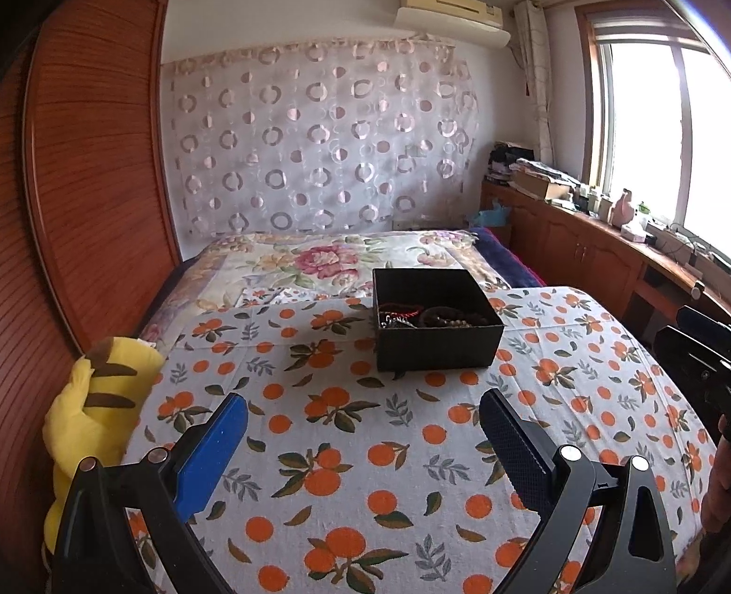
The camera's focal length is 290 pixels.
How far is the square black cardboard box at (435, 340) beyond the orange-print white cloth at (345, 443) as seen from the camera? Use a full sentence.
Measured from the camera, the square black cardboard box at (435, 340) sits behind the orange-print white cloth at (345, 443) by 5.1 cm.
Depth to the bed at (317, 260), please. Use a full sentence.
The photo places the bed at (317, 260) at a depth of 119.4 cm.
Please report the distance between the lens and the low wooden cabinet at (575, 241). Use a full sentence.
The depth of the low wooden cabinet at (575, 241) is 127.3 cm.
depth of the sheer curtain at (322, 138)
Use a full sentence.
The photo places the sheer curtain at (322, 138) at a depth of 181.0 cm.
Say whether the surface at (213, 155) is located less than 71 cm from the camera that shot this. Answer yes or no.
no
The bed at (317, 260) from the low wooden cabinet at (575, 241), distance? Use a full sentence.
In the real scene, the bed at (317, 260) and the low wooden cabinet at (575, 241) are separated by 137.8 cm, point to point.
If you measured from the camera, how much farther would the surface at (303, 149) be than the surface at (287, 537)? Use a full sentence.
The front-to-back separation from the surface at (287, 537) back to the surface at (303, 149) is 168.2 cm.
